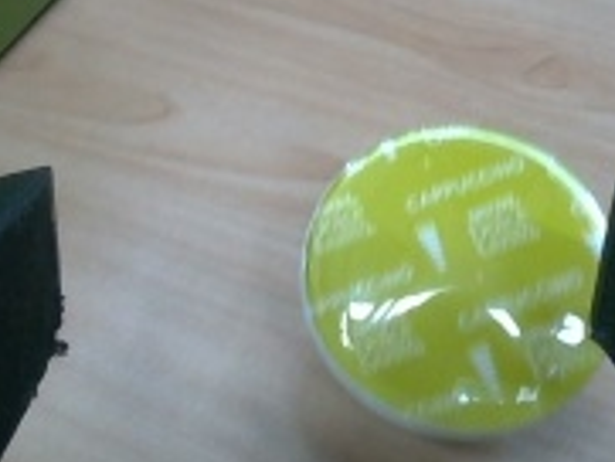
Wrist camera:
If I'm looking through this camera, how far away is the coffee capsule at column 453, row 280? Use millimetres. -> Seen from the camera, the coffee capsule at column 453, row 280 lies at a depth of 127 millimeters.
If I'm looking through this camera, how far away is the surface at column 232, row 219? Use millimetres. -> Seen from the camera, the surface at column 232, row 219 lies at a depth of 173 millimeters.
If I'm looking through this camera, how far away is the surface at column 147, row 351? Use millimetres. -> Seen from the camera, the surface at column 147, row 351 lies at a depth of 152 millimeters.
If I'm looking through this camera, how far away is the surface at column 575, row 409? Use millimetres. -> Seen from the camera, the surface at column 575, row 409 lies at a depth of 151 millimeters.
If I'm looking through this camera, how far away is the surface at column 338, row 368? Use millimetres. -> Seen from the camera, the surface at column 338, row 368 lies at a depth of 126 millimeters.
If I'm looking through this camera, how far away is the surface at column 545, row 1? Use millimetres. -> Seen from the camera, the surface at column 545, row 1 lies at a depth of 229 millimeters.
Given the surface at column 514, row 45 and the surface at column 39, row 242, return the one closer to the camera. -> In this photo, of the surface at column 514, row 45 and the surface at column 39, row 242, the one closer to the camera is the surface at column 39, row 242.
